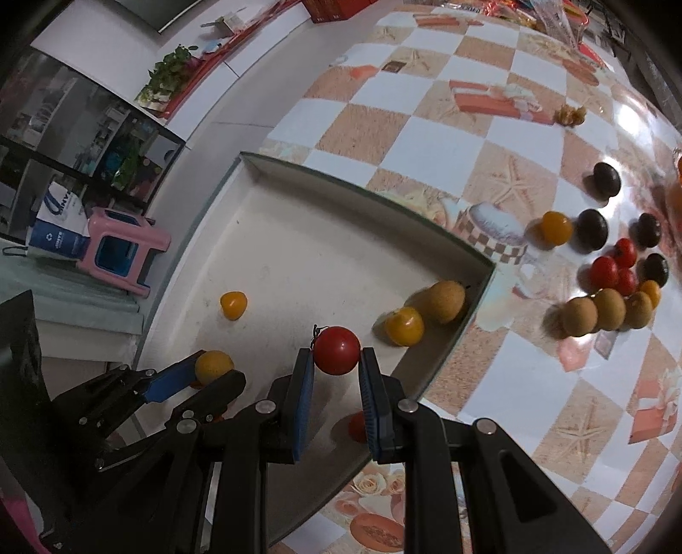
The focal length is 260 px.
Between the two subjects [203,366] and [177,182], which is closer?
[203,366]

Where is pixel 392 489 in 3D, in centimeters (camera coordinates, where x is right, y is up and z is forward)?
(3.9, -13.3, 13.7)

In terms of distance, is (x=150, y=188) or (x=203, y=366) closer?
(x=203, y=366)

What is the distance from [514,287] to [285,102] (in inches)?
54.03

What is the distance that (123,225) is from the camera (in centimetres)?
91.6

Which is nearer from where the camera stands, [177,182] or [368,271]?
[368,271]

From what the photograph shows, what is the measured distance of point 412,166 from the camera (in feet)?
0.569

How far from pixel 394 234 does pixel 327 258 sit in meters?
0.049

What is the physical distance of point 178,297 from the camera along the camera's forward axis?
218 millimetres

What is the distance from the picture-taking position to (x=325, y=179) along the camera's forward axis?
6.33 inches

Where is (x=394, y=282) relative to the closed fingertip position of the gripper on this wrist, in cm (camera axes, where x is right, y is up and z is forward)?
(3.6, 4.2, 3.2)

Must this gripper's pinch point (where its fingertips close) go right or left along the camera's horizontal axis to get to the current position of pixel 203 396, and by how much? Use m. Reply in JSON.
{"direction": "left", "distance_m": 0.075}

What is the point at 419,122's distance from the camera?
0.177 m

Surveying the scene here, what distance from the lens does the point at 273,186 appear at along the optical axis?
0.212 m

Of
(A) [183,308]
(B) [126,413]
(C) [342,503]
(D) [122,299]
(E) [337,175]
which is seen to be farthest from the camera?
(D) [122,299]

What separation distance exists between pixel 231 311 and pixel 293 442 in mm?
136

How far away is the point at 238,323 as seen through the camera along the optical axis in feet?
0.644

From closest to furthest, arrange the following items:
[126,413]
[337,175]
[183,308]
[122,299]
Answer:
[126,413] → [337,175] → [183,308] → [122,299]

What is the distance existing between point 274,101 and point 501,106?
1343 millimetres

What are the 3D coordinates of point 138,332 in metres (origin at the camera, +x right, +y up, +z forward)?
(-1.081, -0.225, 1.134)

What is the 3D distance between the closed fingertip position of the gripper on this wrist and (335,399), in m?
0.045

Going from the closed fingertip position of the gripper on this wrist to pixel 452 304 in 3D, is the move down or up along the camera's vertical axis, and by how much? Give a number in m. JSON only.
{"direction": "up", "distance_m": 0.030}

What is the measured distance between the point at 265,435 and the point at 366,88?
28.6 cm

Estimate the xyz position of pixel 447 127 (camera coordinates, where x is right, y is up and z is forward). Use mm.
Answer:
(91, 133, 168)

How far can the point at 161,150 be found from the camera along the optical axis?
1.140 meters

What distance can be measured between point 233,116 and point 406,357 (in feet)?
5.302

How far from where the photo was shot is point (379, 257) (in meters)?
0.167
